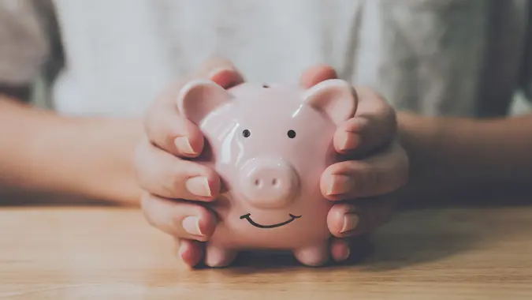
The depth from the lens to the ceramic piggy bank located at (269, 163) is 357 mm.
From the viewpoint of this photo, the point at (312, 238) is 375 mm away.
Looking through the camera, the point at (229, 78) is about 395 mm away.
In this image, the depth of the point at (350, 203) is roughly 375 mm.
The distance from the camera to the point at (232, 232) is 371 mm.
